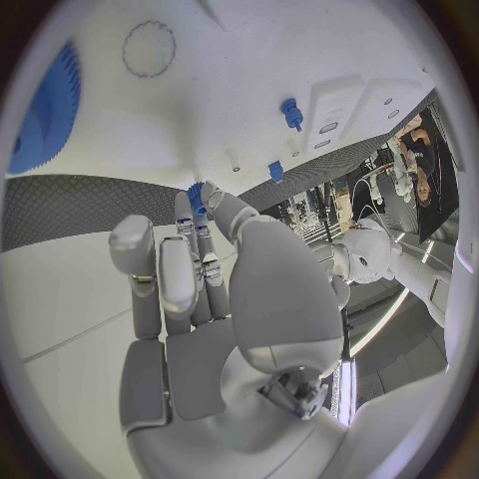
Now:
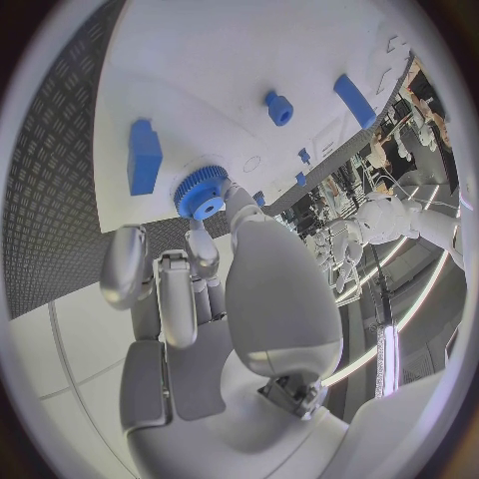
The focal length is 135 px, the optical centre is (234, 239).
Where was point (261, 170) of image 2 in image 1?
[193, 94]
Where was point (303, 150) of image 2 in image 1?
[293, 101]
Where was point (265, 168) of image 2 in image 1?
[204, 93]
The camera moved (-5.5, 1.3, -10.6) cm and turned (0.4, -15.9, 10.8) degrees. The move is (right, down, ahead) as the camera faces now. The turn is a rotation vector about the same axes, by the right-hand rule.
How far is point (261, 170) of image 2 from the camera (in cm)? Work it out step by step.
Same point in image 1: (193, 94)
Lens distortion: too large to triangulate
Depth by eye ≈ 17.0 cm
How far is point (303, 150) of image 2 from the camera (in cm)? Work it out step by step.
Same point in image 1: (293, 101)
Lens distortion: too large to triangulate
Depth by eye ≈ 17.2 cm
